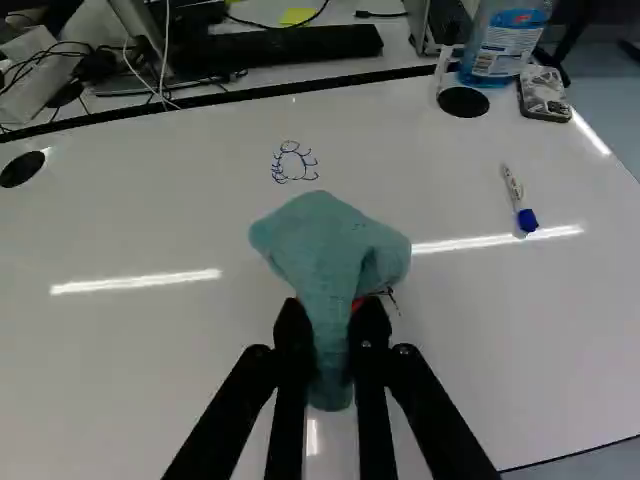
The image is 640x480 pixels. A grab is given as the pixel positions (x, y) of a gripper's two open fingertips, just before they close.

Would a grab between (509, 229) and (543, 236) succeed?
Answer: No

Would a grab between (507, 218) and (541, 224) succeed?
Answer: Yes

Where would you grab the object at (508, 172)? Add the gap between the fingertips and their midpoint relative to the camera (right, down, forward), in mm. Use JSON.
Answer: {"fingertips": [[503, 198], [532, 200]], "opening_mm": 40, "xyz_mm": [263, -71, 329]}

